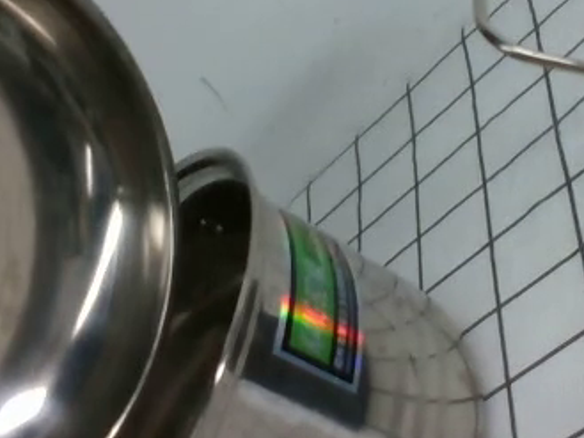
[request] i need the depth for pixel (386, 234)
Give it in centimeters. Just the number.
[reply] 58.2
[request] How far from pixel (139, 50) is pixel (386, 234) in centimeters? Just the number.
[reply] 18.5
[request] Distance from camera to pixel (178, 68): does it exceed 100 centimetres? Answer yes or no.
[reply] no
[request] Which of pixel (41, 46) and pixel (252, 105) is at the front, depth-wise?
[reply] pixel (41, 46)
